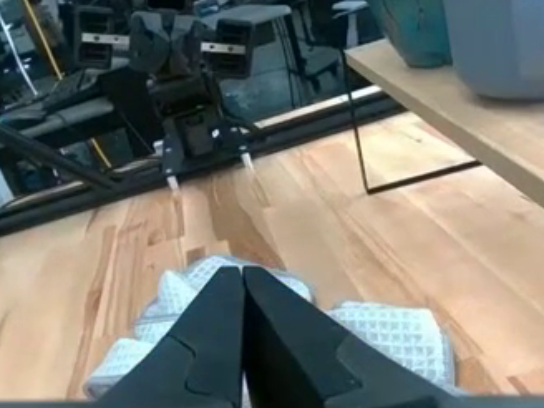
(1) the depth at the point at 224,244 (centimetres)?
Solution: Its depth is about 55.0 centimetres.
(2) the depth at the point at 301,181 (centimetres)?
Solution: Its depth is about 65.1 centimetres.
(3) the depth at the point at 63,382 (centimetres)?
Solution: Its depth is about 39.9 centimetres.
